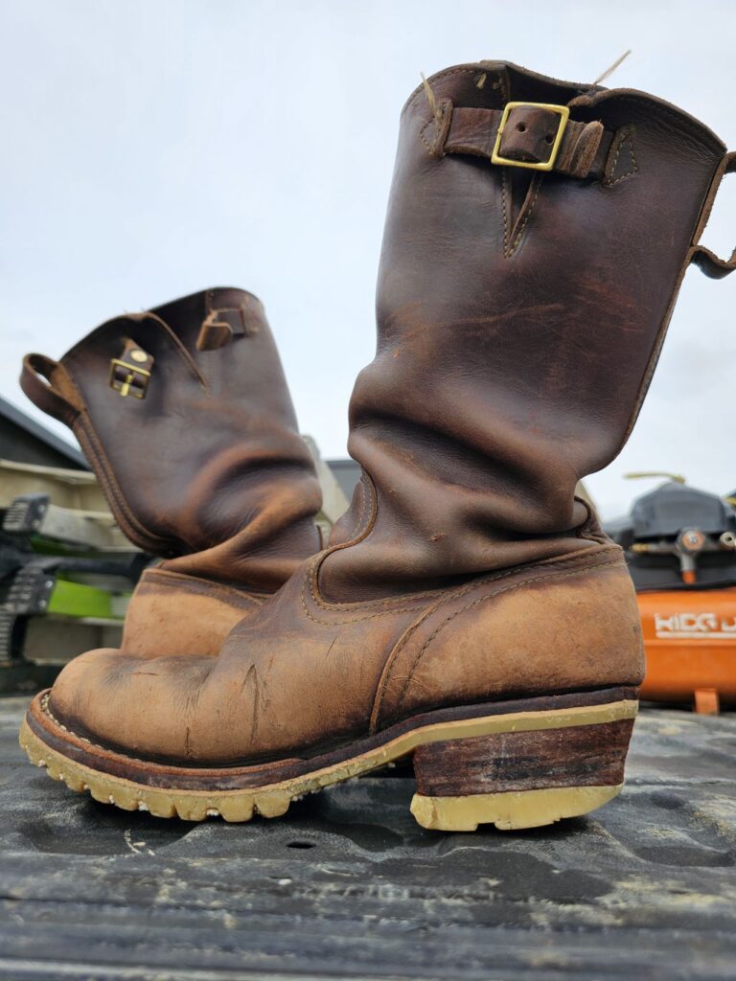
5 cm of clearance, enough for the brass buckle @ x=555, y=147?
Yes.
Let's figure out how wide the creased leather boot shaft @ x=513, y=321 is. (in cm)
14.3
Measure longest side of the tan rubber outsole @ x=362, y=764. (in cm)
27.4
Tell me how far it is between the tan rubber outsole @ x=362, y=764 and the creased leather boot shaft @ x=513, y=321. (in cm)
23.1
What length does the creased leather boot shaft @ x=513, y=321 have? (in cm)
26.5
